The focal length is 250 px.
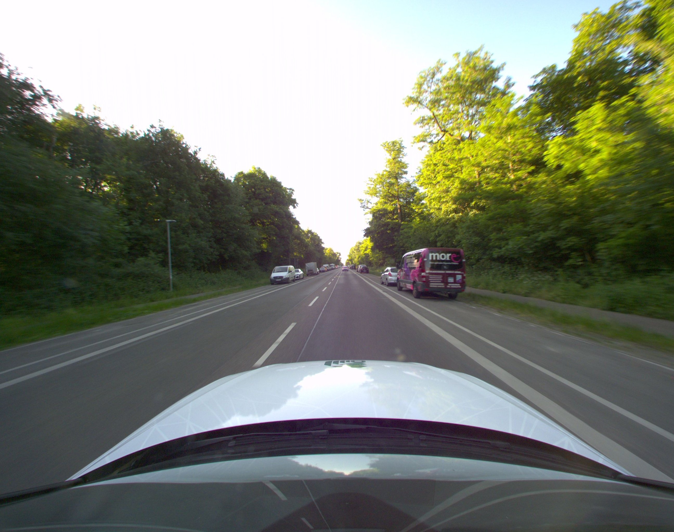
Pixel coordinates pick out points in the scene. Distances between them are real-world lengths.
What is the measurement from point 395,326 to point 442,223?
22.0 metres

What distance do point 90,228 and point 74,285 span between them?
10.4ft

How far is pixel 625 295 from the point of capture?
7.90 metres

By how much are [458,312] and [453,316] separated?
0.87 metres

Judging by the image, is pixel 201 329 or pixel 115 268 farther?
pixel 115 268

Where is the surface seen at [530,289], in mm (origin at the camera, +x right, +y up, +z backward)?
(9207, -1212, -12285)

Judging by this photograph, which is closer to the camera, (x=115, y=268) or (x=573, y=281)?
(x=573, y=281)

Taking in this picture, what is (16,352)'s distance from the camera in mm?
5349

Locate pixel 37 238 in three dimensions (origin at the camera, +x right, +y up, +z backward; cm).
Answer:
(-1213, 103, -1007)

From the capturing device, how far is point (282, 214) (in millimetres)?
41849

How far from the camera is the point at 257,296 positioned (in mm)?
14278

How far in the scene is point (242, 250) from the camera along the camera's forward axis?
98.8 feet

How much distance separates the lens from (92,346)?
18.0ft

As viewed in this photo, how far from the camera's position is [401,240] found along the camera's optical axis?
41.9 m

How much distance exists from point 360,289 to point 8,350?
13.8m

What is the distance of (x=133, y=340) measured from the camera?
5.77 metres

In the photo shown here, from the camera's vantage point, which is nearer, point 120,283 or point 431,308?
point 431,308

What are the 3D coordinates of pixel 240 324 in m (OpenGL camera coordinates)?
(-2.80, -1.64, -7.01)

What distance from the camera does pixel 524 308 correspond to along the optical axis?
8.50 m

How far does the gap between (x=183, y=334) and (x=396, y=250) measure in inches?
1544

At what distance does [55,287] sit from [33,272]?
1.20 metres

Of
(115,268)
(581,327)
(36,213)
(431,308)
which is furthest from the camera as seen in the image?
(115,268)

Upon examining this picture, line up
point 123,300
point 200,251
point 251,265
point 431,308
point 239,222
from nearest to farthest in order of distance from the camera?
point 431,308 → point 123,300 → point 200,251 → point 239,222 → point 251,265
